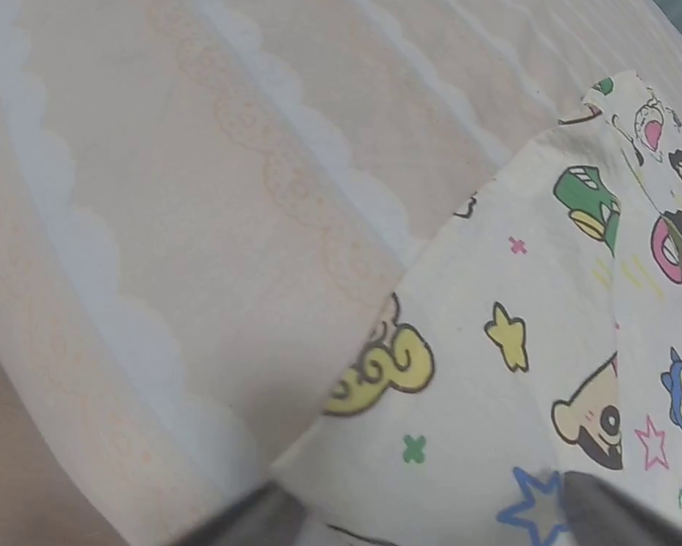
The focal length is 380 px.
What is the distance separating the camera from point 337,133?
12.9cm

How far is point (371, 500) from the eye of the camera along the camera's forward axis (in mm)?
82

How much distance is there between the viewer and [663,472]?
0.110 m

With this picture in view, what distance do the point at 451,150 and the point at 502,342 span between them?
0.268ft

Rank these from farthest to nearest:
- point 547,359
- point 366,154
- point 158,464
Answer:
1. point 366,154
2. point 547,359
3. point 158,464

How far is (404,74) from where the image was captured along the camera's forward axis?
15.6 centimetres

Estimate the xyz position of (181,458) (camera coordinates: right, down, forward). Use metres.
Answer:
(-0.039, 0.042, 0.084)

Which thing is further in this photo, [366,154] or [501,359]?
[366,154]

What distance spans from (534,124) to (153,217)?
0.178m

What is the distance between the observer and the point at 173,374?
3.50 inches

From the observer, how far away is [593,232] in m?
0.134

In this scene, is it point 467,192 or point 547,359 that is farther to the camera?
point 467,192

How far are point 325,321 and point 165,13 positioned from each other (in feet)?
0.433

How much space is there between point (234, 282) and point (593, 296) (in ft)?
0.397

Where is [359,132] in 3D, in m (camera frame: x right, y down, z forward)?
(0.005, -0.050, 0.132)

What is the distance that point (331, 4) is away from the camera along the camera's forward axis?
6.34 inches

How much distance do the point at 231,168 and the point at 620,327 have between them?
15.9cm

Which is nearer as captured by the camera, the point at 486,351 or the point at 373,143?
the point at 486,351

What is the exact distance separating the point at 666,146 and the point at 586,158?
0.620ft

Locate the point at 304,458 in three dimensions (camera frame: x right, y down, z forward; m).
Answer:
(-0.010, 0.042, 0.083)

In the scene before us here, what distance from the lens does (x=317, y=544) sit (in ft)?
0.267

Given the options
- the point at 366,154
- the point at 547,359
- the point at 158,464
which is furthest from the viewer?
the point at 366,154

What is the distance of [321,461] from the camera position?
0.272 ft
